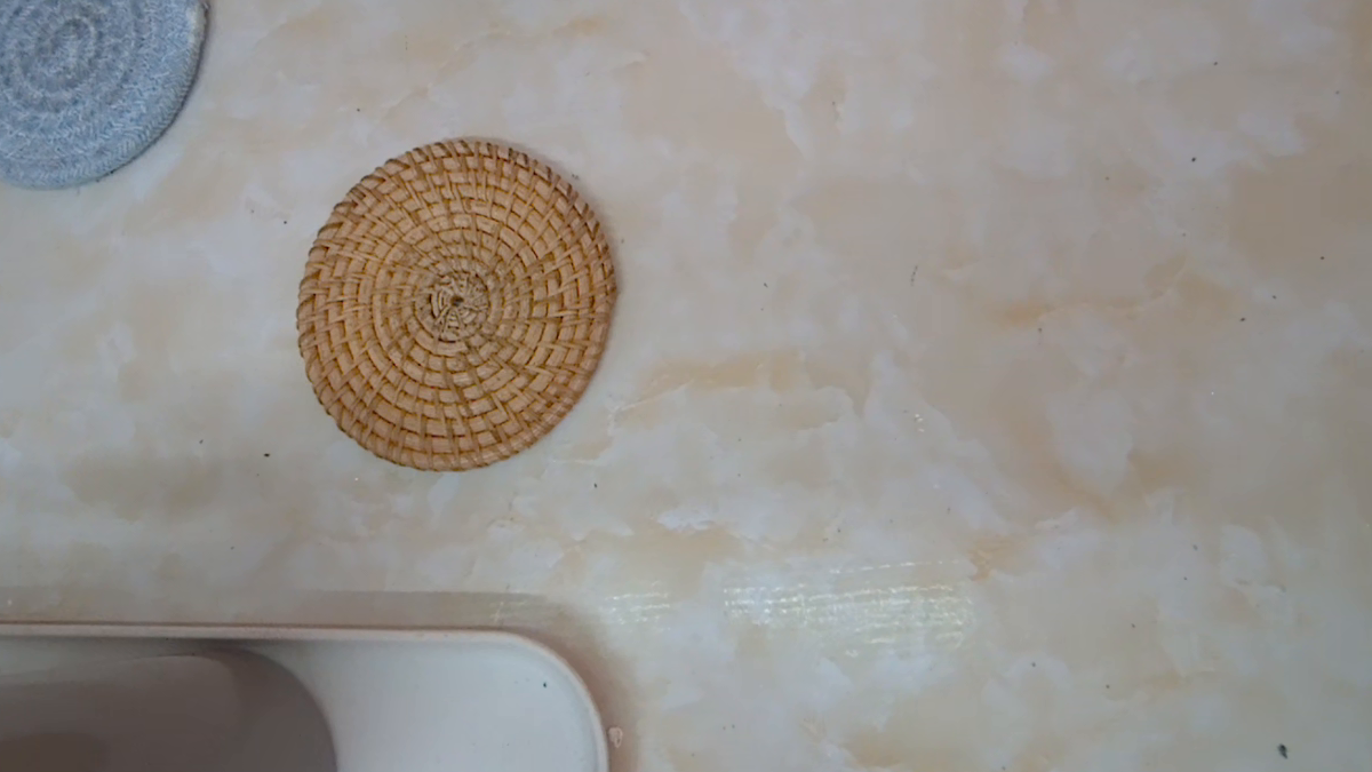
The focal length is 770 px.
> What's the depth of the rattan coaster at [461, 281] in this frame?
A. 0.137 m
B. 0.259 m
B
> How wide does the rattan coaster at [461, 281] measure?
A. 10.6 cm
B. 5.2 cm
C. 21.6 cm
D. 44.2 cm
A
